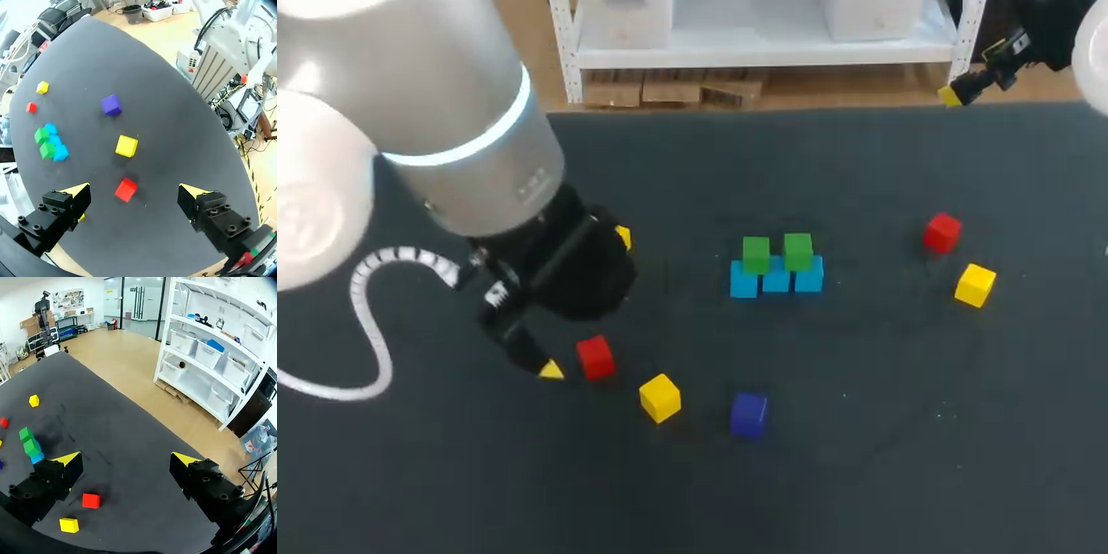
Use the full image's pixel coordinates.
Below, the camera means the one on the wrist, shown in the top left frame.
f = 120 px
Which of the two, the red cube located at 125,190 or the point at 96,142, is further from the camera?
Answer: point at 96,142
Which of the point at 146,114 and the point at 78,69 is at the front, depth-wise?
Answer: point at 146,114
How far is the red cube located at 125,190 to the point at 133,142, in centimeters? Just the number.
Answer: 9.1
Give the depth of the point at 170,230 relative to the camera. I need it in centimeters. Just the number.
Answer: 21.6
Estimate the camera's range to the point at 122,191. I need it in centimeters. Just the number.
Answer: 21.3
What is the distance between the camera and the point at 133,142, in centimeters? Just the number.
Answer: 21.5
